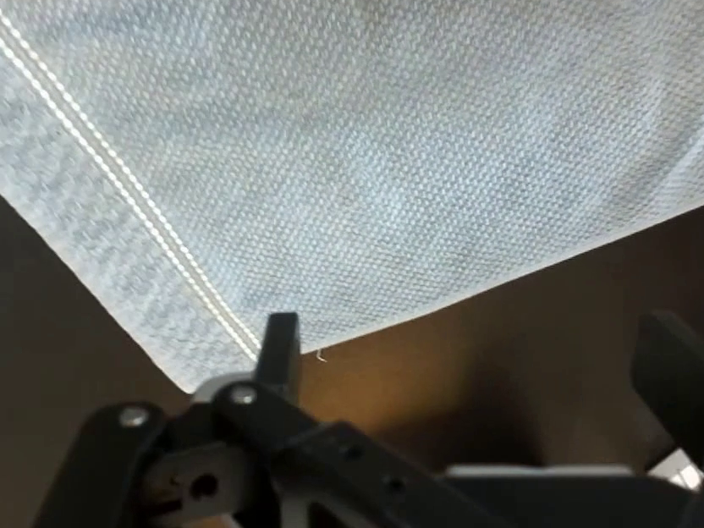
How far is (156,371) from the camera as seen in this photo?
0.412 metres

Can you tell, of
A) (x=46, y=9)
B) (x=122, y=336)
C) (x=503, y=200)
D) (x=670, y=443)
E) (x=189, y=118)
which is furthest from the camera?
(x=670, y=443)

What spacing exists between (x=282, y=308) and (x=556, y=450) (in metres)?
0.280

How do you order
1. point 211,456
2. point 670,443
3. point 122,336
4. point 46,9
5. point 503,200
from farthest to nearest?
point 670,443, point 122,336, point 503,200, point 46,9, point 211,456

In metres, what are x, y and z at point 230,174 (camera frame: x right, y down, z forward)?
(-0.065, -0.047, 0.333)

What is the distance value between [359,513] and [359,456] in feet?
0.037

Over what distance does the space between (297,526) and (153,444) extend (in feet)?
0.090

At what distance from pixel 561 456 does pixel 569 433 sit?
0.030 meters

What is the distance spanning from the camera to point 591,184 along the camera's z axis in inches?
14.07

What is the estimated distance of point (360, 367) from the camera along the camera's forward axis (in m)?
0.430

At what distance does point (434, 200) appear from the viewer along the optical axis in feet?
1.159

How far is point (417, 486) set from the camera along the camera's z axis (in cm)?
8.6

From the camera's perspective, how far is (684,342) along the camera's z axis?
0.140m

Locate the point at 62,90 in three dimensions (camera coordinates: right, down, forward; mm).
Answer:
(-138, -82, 299)

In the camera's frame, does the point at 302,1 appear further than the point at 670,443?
No

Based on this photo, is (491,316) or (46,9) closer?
(46,9)

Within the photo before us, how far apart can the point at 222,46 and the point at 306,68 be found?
0.134ft

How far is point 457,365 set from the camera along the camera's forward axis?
439 mm

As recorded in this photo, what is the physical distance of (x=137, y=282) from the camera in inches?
14.45

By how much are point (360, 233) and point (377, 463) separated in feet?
0.901

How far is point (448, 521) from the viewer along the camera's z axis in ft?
0.251

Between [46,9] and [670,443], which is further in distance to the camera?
[670,443]

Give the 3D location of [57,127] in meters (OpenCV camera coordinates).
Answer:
(-0.145, -0.067, 0.309)
